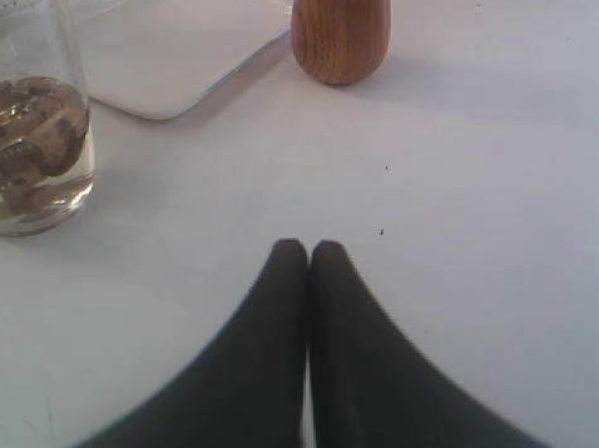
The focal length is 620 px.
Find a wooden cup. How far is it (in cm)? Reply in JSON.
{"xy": [340, 23], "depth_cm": 43.4}
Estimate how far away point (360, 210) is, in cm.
36.0
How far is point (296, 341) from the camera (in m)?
0.082
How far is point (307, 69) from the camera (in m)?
0.465
